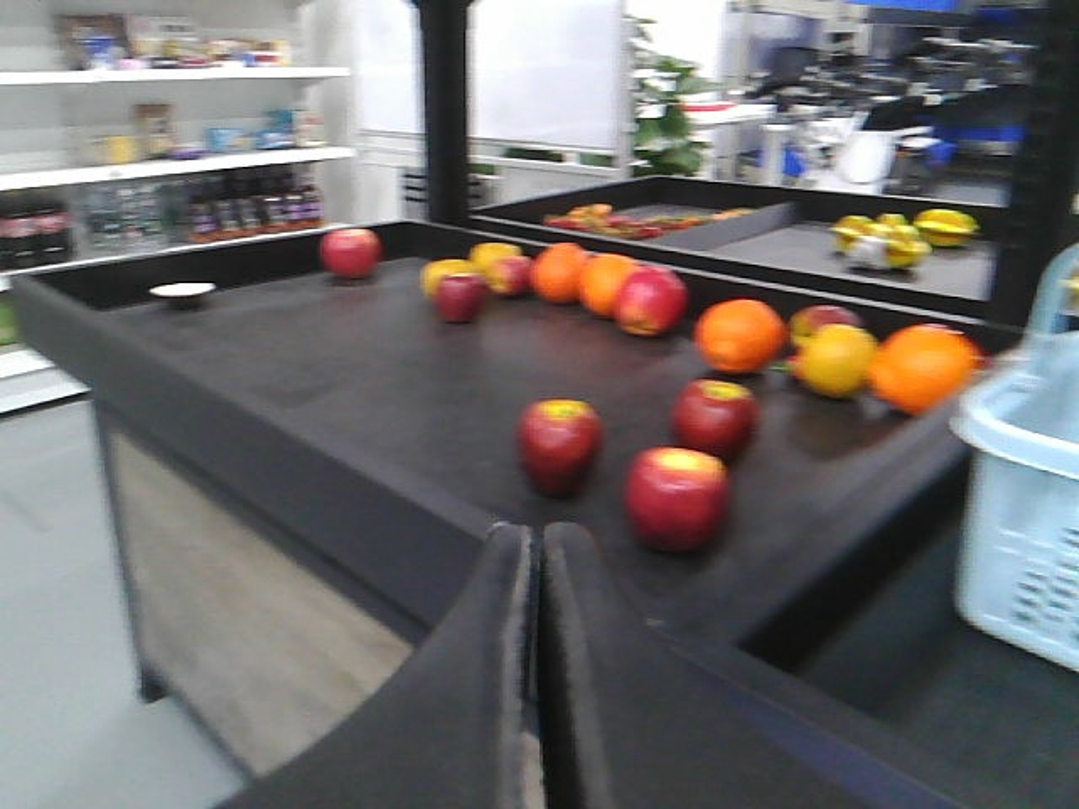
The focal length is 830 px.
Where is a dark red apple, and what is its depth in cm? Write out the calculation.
Location: (713, 420)
Edge pixels: (676, 402), (753, 431)
Span in the image = sqrt((753 - 676)^2 + (431 - 402)^2) = 82 px
Physical span ≈ 7.1 cm
Depth = focal length * physical span / span in the image = 830 * 7.1 / 82 = 71.9 cm
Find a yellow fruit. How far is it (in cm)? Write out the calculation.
Location: (833, 361)
Edge pixels: (822, 394), (846, 324)
Span in the image = sqrt((846 - 822)^2 + (394 - 324)^2) = 74 px
Physical span ≈ 8.1 cm
Depth = focal length * physical span / span in the image = 830 * 8.1 / 74 = 90.9 cm
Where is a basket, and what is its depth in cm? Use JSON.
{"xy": [1017, 582], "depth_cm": 51.5}
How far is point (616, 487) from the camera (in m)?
0.737
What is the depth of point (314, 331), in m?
1.191
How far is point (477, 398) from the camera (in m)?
0.944
